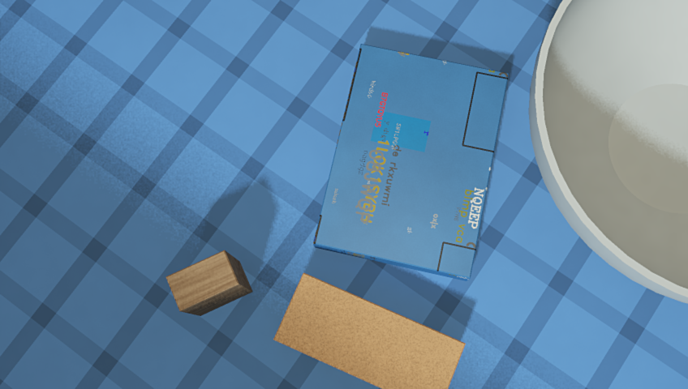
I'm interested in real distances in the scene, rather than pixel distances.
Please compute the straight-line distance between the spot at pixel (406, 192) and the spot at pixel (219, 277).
~0.147 m
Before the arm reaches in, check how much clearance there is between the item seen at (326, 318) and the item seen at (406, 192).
~0.023 m
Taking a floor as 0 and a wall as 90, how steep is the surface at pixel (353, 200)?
~0 degrees
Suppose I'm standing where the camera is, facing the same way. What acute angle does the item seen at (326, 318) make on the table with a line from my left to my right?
~24 degrees
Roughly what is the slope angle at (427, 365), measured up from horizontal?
~0 degrees
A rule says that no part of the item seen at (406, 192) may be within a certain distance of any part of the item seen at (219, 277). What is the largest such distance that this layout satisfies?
~0.055 m
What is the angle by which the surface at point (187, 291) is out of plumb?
~90 degrees
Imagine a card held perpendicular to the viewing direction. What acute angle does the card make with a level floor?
~13 degrees
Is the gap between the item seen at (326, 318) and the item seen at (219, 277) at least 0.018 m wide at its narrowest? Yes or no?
yes
